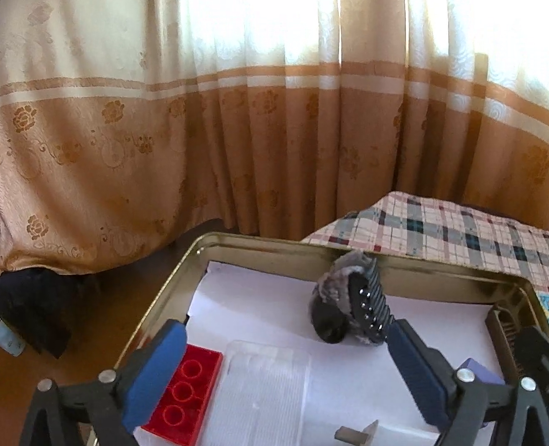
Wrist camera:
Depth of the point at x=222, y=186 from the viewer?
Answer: 106.2 cm
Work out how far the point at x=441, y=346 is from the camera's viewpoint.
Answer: 14.3 cm
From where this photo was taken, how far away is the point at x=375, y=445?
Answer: 7.4 cm
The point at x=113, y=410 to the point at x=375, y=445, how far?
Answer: 10.6 cm
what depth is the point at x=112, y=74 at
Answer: 60.9 cm
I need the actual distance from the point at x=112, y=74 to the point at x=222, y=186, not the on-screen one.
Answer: 65.1 cm
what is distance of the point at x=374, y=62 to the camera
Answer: 38.7 cm
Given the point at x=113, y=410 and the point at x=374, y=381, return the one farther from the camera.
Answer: the point at x=374, y=381
